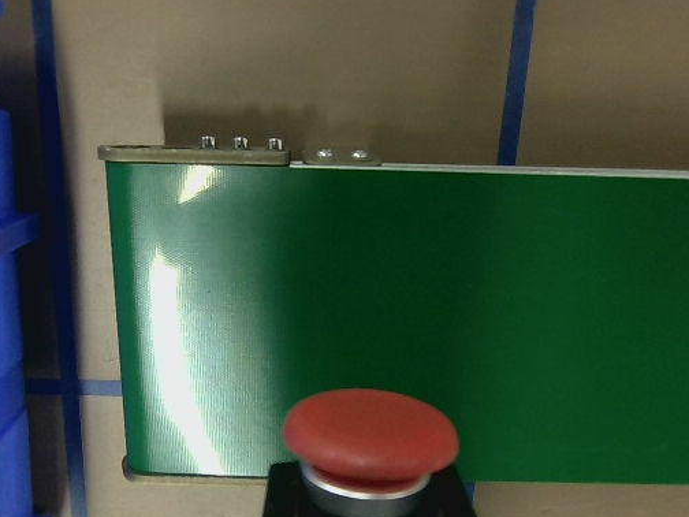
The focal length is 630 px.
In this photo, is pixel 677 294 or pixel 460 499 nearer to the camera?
pixel 460 499

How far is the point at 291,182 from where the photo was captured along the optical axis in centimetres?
26.8

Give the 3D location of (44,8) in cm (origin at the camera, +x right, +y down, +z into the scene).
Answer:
(-14.9, -12.4, 31.2)

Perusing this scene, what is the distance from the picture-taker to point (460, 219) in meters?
0.28

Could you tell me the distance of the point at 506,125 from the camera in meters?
0.33

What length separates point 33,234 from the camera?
32.7 centimetres

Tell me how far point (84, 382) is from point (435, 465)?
282 millimetres

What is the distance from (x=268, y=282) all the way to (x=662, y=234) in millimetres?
173

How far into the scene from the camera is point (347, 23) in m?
0.32

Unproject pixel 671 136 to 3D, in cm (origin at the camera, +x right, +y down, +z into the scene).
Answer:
(17.2, -6.4, 33.9)

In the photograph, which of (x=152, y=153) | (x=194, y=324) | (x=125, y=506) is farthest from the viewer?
(x=125, y=506)

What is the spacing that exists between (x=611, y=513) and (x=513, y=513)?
0.06 metres

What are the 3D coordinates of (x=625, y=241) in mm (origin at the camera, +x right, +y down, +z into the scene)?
(123, -7, 280)

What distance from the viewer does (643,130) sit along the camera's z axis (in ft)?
1.11

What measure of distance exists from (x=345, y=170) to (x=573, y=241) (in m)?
0.10

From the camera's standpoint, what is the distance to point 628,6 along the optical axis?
322 millimetres

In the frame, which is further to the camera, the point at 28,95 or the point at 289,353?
the point at 28,95

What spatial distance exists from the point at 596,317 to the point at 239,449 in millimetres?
177

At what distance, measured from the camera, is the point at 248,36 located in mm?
318

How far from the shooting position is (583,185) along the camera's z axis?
0.895ft

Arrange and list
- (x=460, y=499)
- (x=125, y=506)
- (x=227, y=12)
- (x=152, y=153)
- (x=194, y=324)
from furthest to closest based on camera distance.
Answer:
1. (x=125, y=506)
2. (x=227, y=12)
3. (x=194, y=324)
4. (x=152, y=153)
5. (x=460, y=499)

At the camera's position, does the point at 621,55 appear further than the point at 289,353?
Yes

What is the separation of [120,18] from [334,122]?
118 millimetres
